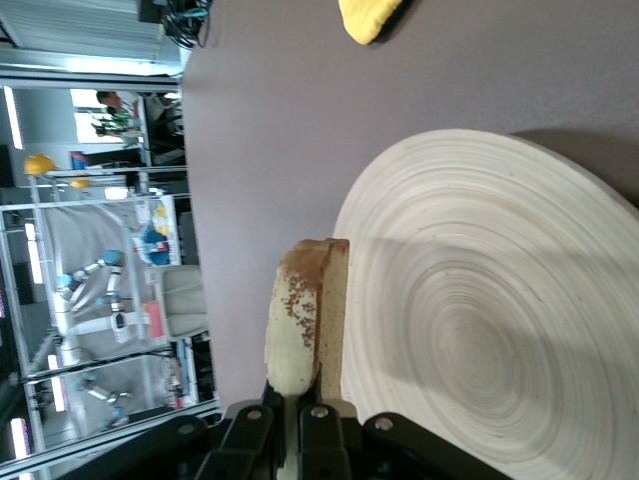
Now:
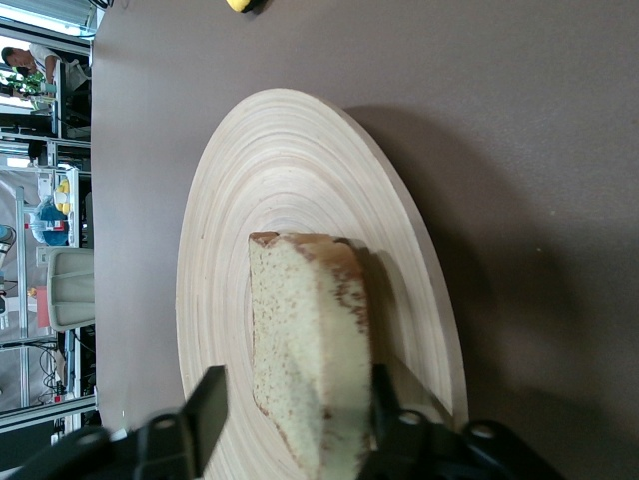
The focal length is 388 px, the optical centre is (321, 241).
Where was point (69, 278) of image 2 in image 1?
[176, 293]
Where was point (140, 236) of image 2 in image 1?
[255, 256]
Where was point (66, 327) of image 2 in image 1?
[178, 337]
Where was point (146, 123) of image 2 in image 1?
[251, 151]
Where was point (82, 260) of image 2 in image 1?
[186, 276]
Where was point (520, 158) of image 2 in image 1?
out of view
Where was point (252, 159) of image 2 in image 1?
[411, 191]
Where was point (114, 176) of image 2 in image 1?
[217, 200]
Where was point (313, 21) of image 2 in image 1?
[457, 46]
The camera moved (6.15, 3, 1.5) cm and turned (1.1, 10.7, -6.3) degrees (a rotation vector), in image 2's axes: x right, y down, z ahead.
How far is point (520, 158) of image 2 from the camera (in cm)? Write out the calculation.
In image 1: out of view, so can't triangulate
Estimated depth ≈ 15.0 cm
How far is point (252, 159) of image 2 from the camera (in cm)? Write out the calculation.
In image 1: (411, 191)
Lens distortion: small
With the camera's turn undone = (411, 191) rotated by (-1.1, -10.7, 6.3) degrees = (341, 206)
Shift in x = 341 - 252 = 89 px
Pixels from centre = 341 - 321 = 20 px
Depth = (focal length * move right - pixels from centre * move ahead) / shift = (388 * 6.15 - 20 * 1.5) / 89 = (2386.2 - 30) / 89 = 2356.2 / 89 = 26.5 cm
